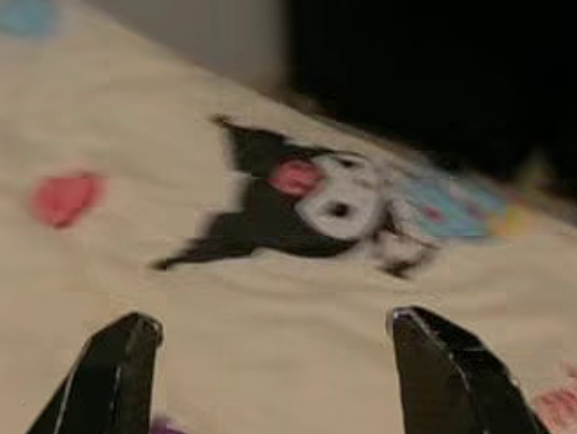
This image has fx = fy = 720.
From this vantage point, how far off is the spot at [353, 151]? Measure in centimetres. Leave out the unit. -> 71.9
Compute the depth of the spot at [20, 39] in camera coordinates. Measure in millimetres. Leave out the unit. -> 882
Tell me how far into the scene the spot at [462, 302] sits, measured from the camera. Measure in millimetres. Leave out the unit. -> 576
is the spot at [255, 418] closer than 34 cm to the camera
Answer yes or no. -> No
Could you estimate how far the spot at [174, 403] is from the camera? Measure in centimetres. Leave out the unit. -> 53.3
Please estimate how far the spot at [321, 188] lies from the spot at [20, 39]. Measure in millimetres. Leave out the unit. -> 451
